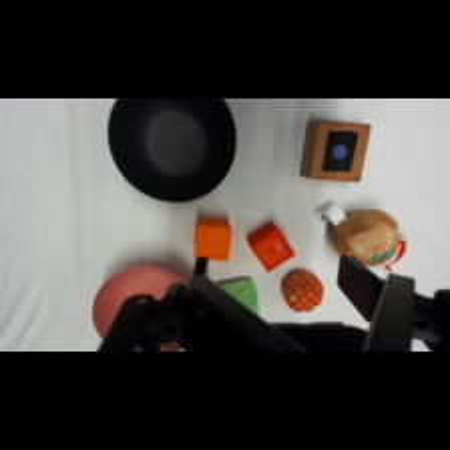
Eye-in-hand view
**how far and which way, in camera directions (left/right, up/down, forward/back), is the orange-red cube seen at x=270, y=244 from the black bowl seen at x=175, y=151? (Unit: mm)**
155 mm to the right / 152 mm down / 3 mm forward

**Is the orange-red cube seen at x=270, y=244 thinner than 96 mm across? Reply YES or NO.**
YES

